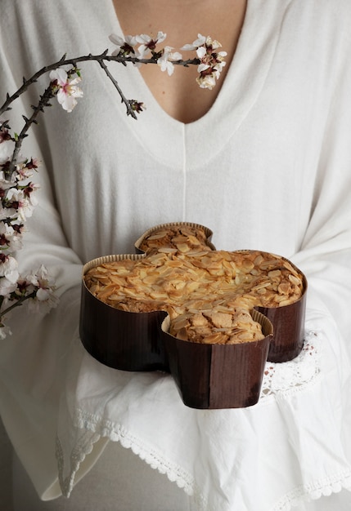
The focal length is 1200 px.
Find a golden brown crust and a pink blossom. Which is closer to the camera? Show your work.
Golden brown crust: at (200, 290), depth ≈ 119.4 cm
Pink blossom: at (65, 89), depth ≈ 107.8 cm
Depths: 107.8 < 119.4
Closer to the camera: pink blossom
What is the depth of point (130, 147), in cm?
144.7
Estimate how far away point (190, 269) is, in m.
1.223
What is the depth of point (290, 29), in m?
1.473
